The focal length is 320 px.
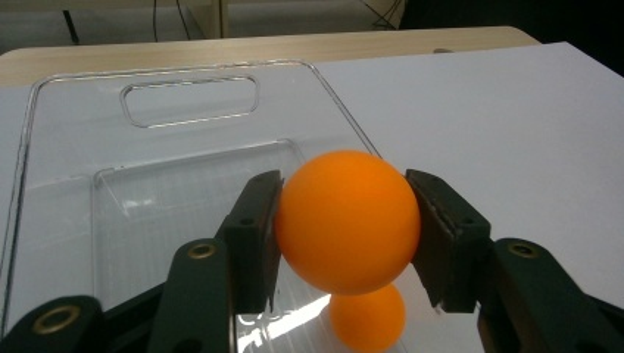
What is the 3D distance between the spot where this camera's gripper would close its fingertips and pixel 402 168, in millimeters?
186

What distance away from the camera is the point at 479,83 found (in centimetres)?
40.8

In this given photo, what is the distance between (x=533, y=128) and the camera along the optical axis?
1.193 ft

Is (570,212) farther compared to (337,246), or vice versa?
(570,212)

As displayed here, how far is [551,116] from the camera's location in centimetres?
38.6

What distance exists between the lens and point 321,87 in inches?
8.40

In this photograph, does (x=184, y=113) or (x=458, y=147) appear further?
(x=458, y=147)

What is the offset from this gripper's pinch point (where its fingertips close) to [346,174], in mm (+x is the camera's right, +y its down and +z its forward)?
(-2, -8, -43)

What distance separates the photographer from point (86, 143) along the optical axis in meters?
0.219

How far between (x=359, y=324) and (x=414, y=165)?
170 mm

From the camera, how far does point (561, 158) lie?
0.336 metres

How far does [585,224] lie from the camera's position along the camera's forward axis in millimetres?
279

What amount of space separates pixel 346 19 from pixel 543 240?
6.581 feet

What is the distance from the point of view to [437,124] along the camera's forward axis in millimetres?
336

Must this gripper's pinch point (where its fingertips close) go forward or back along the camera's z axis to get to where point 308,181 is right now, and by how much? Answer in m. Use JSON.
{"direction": "back", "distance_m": 0.039}

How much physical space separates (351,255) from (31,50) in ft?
1.396

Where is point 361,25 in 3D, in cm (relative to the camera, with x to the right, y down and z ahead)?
(30.4, -93.7, 197.6)

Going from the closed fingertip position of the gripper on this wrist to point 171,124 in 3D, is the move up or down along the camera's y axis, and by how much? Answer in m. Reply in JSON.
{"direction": "up", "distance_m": 0.045}

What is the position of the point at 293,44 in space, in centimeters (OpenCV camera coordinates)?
(-2.5, -17.7, 42.8)

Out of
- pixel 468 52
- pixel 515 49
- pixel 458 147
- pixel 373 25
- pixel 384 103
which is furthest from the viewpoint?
pixel 373 25

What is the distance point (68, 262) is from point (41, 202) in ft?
0.167

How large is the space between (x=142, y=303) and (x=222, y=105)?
252 millimetres

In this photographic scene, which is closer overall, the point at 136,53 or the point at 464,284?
the point at 464,284

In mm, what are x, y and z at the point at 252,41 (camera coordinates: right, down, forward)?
(-78, -176, 415)

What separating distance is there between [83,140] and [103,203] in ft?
0.149

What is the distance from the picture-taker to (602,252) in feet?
0.860

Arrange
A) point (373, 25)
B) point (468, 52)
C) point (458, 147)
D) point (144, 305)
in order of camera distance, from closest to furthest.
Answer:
1. point (144, 305)
2. point (458, 147)
3. point (468, 52)
4. point (373, 25)
